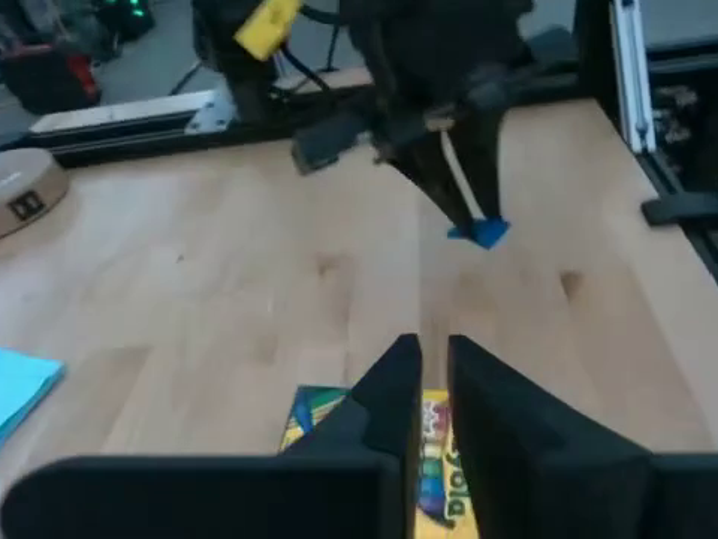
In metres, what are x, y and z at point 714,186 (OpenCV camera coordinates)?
(0.404, -0.094, 0.521)

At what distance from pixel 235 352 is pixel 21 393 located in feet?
0.46

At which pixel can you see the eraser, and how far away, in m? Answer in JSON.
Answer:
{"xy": [482, 232], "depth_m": 0.300}

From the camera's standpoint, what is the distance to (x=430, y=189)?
299 mm

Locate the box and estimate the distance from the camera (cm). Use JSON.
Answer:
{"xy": [434, 473], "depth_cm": 20.8}

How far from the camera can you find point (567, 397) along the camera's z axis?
24.8cm

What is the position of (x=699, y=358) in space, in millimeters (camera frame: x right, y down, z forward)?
(184, 48, 248)

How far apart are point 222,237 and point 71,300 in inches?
5.01

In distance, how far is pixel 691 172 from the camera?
20.28 inches

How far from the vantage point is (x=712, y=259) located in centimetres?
29.9

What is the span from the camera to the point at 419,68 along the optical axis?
26.1 cm

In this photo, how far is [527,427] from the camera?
0.208 feet

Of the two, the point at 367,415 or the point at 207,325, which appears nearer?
the point at 367,415

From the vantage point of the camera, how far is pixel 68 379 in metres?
0.34

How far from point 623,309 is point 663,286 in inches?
1.31

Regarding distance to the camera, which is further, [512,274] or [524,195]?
[524,195]

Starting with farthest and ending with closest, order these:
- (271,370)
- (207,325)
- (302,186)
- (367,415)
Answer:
(302,186) → (207,325) → (271,370) → (367,415)

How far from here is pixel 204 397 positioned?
0.986 feet

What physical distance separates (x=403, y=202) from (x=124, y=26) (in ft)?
15.44
